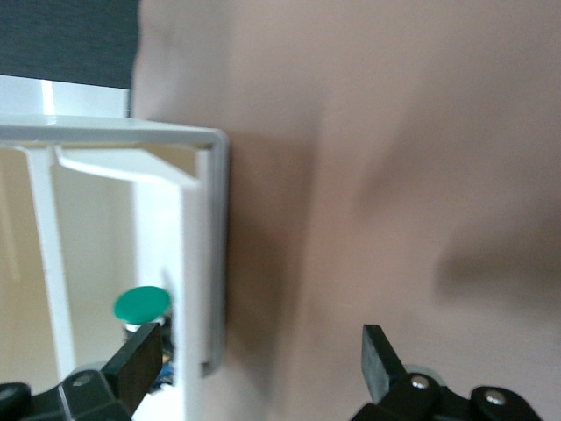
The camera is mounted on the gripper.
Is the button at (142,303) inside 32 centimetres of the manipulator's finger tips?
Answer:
Yes.
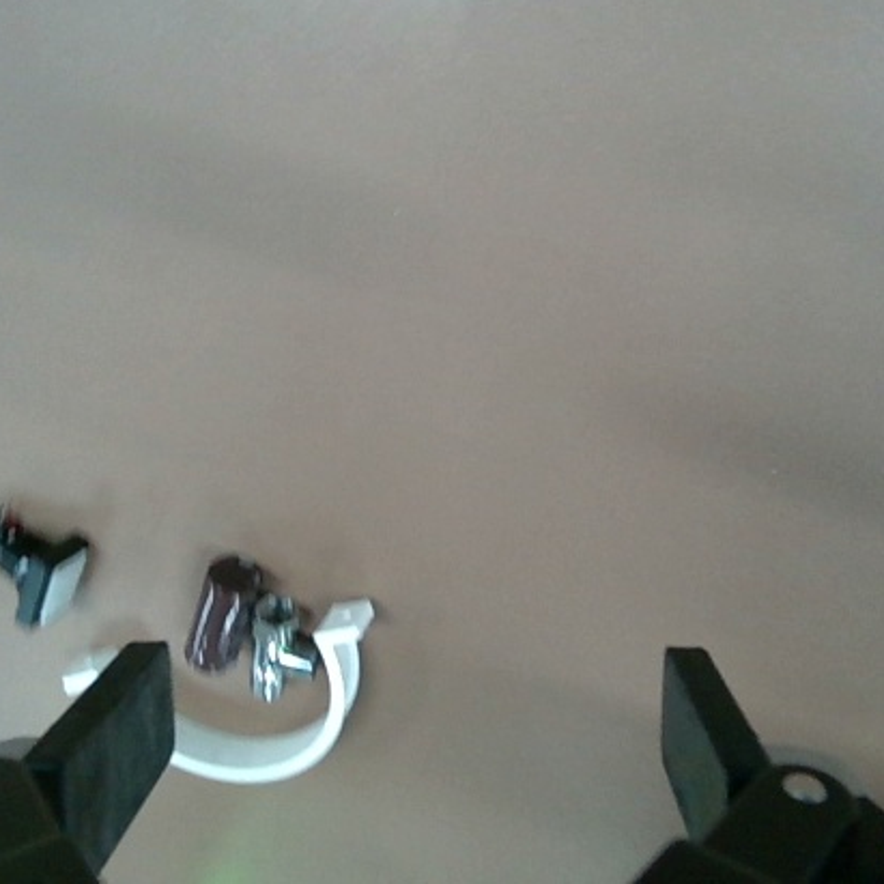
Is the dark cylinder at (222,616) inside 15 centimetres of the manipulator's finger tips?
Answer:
No.
